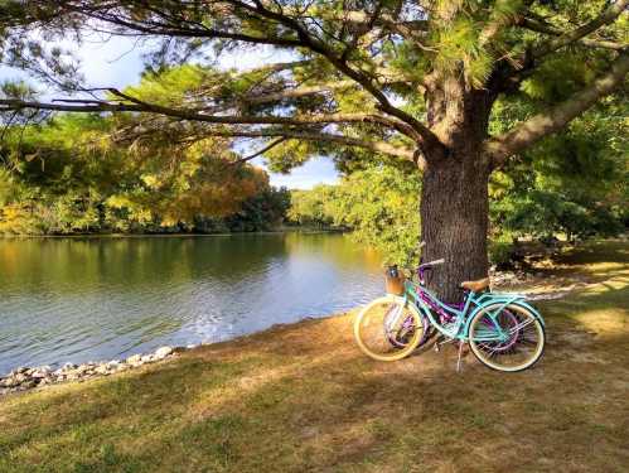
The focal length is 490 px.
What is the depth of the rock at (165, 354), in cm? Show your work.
Edge pixels: (152, 357), (174, 348)
True size ≈ 38.4 cm
Size in the image = √((174 - 152)² + (357 - 348)²) = 24 px
Depth = focal length · true size / size in the image = 490 · 38.4 / 24 = 784.0 cm
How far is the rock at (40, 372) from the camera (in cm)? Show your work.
Edge pixels: (32, 371), (51, 371)
True size ≈ 30.9 cm
Size in the image = 51 - 32 = 19 px
Depth = focal length · true size / size in the image = 490 · 30.9 / 19 = 796.9 cm
